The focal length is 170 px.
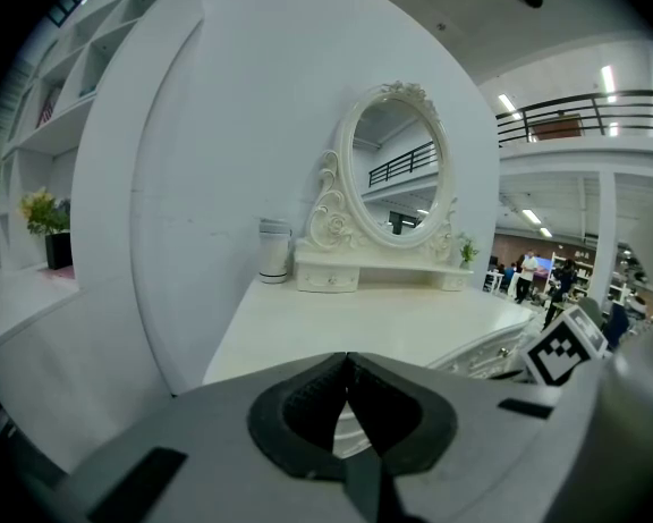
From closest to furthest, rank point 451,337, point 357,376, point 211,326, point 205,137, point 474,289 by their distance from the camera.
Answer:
1. point 357,376
2. point 451,337
3. point 205,137
4. point 211,326
5. point 474,289

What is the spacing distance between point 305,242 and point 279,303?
0.760ft

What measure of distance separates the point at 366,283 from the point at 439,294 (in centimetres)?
27.6

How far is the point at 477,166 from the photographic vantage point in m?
0.69

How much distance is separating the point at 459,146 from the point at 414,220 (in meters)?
0.50

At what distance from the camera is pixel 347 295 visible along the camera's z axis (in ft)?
1.50

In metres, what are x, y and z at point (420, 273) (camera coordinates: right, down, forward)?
(0.378, 0.050, 0.628)

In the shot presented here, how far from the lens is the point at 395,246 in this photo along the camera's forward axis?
610mm

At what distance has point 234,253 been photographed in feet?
1.76

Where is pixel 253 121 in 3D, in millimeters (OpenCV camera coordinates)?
(-250, -460, 456)

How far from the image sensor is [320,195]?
52.9 cm

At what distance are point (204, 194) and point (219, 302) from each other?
1.196ft

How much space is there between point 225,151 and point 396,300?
0.71m

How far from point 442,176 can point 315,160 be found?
573 millimetres

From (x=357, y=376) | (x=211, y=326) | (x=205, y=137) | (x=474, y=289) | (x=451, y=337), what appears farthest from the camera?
(x=474, y=289)

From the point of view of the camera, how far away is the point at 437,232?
25.55 inches

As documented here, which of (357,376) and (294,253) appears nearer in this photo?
(357,376)

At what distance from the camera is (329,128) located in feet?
1.69

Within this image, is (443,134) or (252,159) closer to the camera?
(252,159)

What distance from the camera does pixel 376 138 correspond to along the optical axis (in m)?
0.56

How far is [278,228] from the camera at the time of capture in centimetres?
45.7

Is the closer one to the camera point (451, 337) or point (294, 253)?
point (451, 337)

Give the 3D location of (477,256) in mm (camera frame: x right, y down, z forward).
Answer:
(928, -33, 820)
